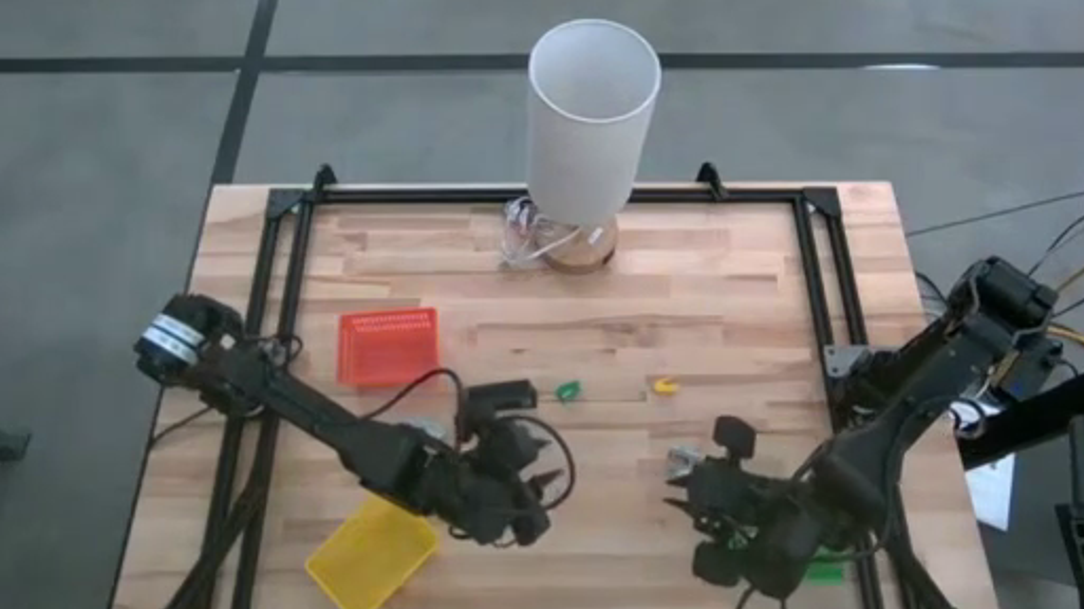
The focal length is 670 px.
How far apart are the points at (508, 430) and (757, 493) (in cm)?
28.3
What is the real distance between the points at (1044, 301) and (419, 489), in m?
0.657
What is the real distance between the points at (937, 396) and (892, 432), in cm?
5.3
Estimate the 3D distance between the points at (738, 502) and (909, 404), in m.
0.203
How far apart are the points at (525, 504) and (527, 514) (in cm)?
1.2
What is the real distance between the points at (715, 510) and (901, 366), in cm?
33.1
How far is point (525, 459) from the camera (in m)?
0.761
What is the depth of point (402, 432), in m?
0.718
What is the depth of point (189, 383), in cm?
66.7
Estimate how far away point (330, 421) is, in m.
0.689
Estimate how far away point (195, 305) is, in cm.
69.2
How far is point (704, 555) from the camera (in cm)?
74.3
